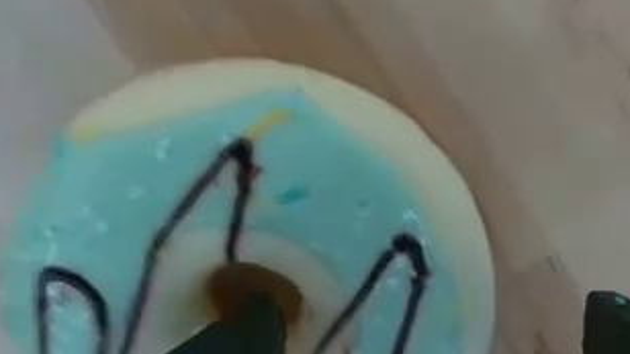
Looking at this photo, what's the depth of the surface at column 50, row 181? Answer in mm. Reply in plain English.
The distance between the lens and the surface at column 50, row 181 is 102 mm.

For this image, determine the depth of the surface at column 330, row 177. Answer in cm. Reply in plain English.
From where the picture was taken, the surface at column 330, row 177 is about 9.8 cm away.

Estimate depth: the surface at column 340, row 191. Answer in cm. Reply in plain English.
Seen from the camera, the surface at column 340, row 191 lies at a depth of 9.8 cm.

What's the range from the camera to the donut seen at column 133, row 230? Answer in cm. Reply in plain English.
Relative to the camera, the donut seen at column 133, row 230 sits at a depth of 10.2 cm.

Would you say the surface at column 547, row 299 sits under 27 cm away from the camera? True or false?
True.

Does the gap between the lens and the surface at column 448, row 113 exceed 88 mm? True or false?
True.

